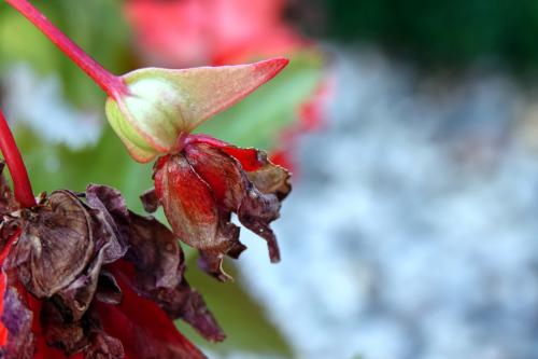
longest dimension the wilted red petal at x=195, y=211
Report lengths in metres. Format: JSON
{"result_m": 0.020}
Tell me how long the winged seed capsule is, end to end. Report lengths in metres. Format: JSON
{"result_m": 0.026}
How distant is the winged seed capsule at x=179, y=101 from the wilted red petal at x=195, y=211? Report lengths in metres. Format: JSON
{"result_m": 0.020}
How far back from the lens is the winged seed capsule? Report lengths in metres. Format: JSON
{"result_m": 0.241}
